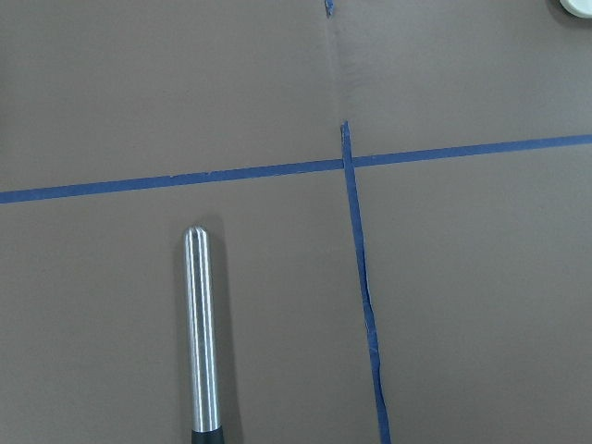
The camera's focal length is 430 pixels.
(1) Distance of the spot at pixel (106, 106) from the lens, in mm? Say it as you would aloud.
Solution: Three hundred eighty-seven millimetres.
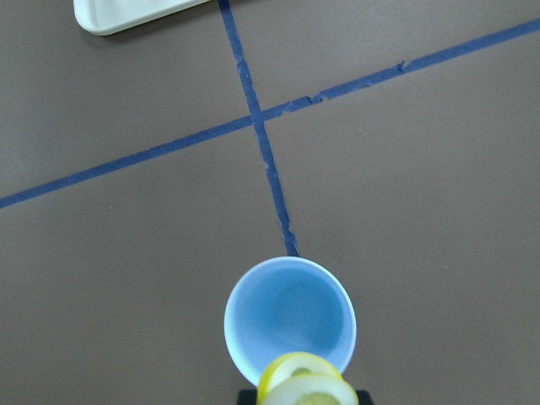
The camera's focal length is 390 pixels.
(2) Distance of the spot at pixel (284, 83) from the lens, in mm? Say it as you would aloud.
Solution: Three hundred forty-five millimetres.
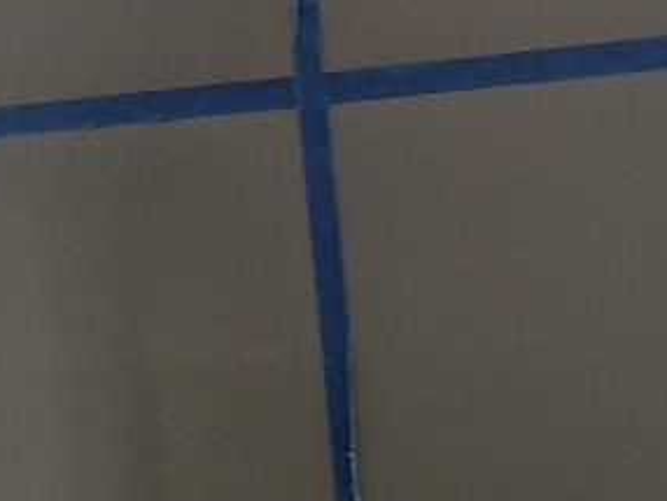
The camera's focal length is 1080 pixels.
(3) Distance of the spot at pixel (134, 243) from the lens, in mm? Say it as you would aloud.
Solution: Three hundred forty millimetres.
